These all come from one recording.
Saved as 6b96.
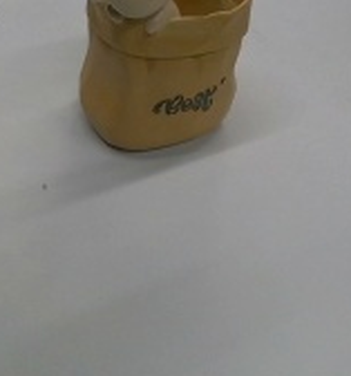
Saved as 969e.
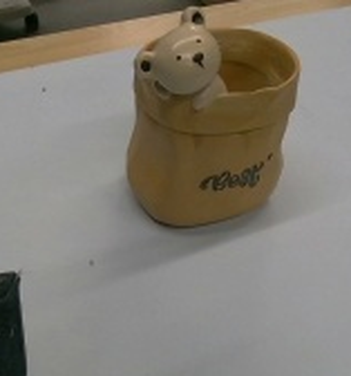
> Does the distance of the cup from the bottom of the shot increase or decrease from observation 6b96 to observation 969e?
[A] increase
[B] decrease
B
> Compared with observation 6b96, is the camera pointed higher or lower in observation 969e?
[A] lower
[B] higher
B
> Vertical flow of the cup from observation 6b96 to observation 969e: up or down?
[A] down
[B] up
A
